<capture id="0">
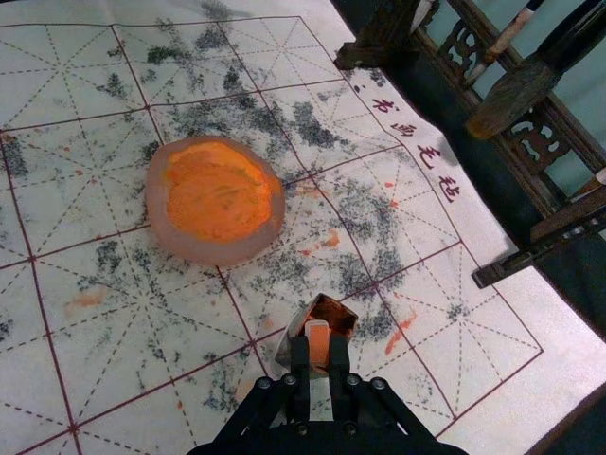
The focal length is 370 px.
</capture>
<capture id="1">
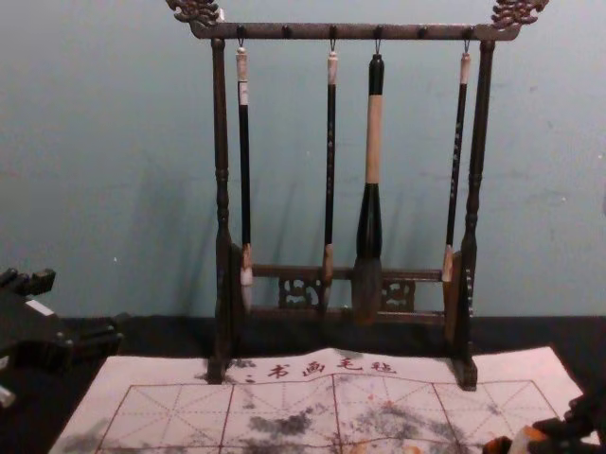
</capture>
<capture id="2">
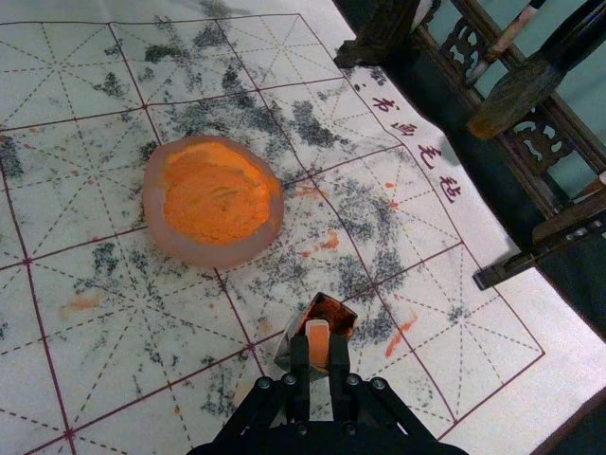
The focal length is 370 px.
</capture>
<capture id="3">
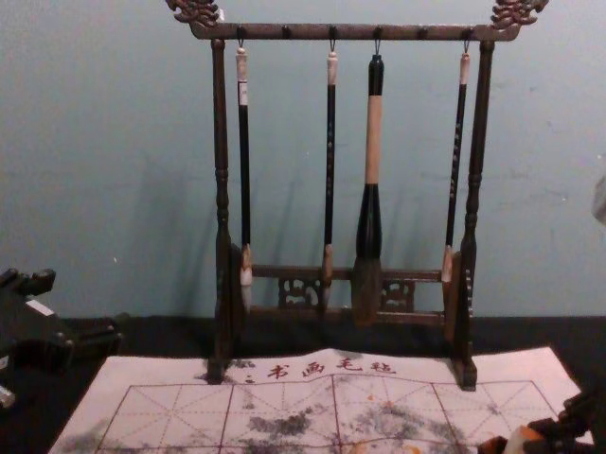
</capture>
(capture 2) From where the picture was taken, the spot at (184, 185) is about 250 millimetres away.
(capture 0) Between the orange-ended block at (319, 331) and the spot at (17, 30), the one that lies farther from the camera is the spot at (17, 30).
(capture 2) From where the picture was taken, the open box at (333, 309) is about 191 millimetres away.
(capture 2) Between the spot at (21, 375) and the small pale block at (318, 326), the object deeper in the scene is the spot at (21, 375).
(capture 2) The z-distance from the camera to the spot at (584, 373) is 274 millimetres.
